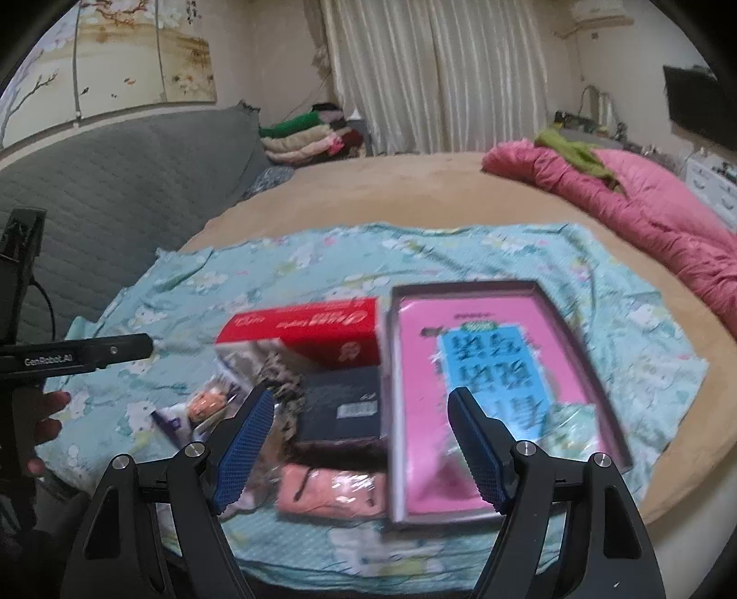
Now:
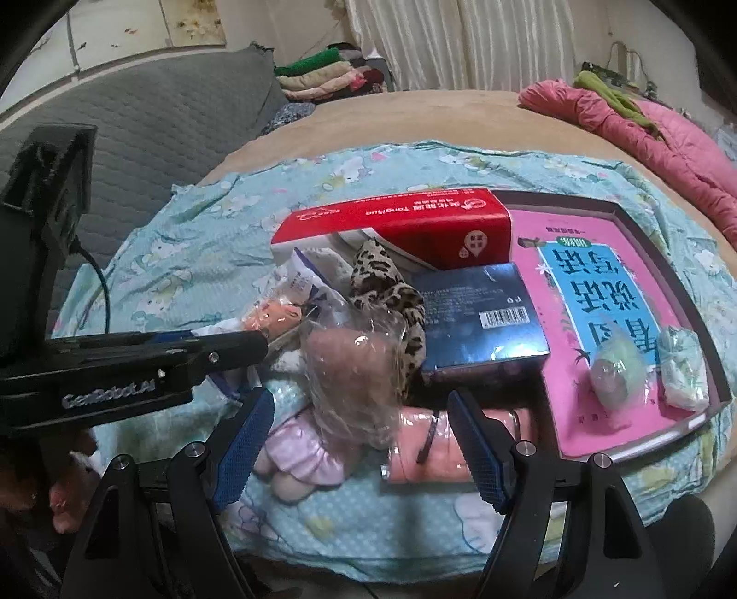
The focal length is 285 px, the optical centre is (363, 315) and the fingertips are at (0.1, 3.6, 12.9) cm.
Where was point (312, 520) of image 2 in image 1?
[235, 533]
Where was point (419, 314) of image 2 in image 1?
[295, 405]
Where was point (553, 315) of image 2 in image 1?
[432, 399]
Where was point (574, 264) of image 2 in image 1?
[470, 349]
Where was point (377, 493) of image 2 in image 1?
[276, 519]
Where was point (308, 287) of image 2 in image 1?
[228, 383]
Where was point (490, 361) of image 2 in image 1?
[337, 440]
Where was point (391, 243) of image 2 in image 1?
[291, 350]
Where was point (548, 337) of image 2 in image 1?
[420, 419]
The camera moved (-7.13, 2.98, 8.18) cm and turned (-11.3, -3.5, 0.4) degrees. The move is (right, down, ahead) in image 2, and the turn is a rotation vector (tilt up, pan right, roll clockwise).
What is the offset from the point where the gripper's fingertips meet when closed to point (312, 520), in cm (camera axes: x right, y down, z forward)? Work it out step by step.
Same point in image 1: (235, 533)
Lens distortion: too large to triangulate
Depth ~ 14.5 cm
Right of the camera ~ -3.3 cm
Down from the camera ~ 13.0 cm
Offset = (right, down, depth) - fingertips = (-3.3, 13.0, 14.5) - (0.1, 3.6, 12.9) = (-3.4, 9.4, 1.6) cm
Would closing now pinch that exact spot? no
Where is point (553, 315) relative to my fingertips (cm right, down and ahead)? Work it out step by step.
Same point in image 1: (432, 399)
Lens distortion: too large to triangulate
Depth ~ 20.2 cm
Right of the camera ~ 16.0 cm
Down from the camera ~ 0.0 cm
Offset = (right, down, depth) - fingertips = (16.0, 0.0, 20.2) - (0.1, 3.6, 12.9) = (15.9, -3.6, 7.3) cm
Would closing now pinch that exact spot? no
